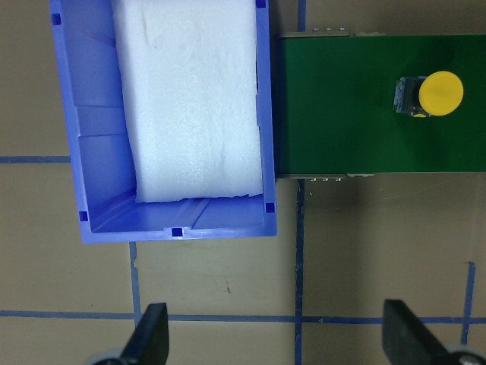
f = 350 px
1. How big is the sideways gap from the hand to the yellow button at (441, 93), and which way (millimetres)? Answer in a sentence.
Laterally, the yellow button at (441, 93) lies away from the gripper tips by 162 mm to the right.
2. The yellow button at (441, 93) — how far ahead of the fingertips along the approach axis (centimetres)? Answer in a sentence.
The yellow button at (441, 93) lies ahead of the gripper tips, along the gripper axis, by 17.0 cm.
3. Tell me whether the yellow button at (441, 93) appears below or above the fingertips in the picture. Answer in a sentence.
The yellow button at (441, 93) appears above the fingertips in the picture.
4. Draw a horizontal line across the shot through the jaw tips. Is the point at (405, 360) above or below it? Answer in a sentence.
In the shot, the point at (405, 360) is below the jaw tips.
